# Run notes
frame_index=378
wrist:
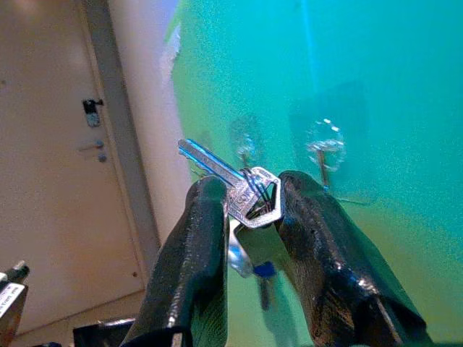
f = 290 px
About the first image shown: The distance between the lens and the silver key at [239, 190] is 101mm.
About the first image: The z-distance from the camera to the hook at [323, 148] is 136mm.
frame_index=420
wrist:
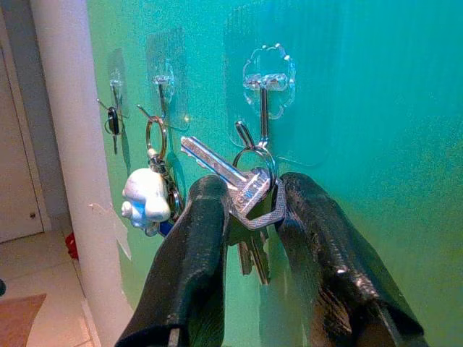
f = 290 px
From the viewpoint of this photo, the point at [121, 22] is 215mm away.
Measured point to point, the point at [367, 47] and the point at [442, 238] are 51mm apart.
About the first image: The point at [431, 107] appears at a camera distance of 89mm.
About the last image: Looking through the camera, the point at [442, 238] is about 71mm away.
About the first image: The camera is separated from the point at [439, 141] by 89mm.
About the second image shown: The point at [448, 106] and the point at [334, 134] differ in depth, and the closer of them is the point at [448, 106].
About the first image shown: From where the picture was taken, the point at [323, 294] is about 64mm away.
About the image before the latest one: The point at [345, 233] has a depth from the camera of 66mm.
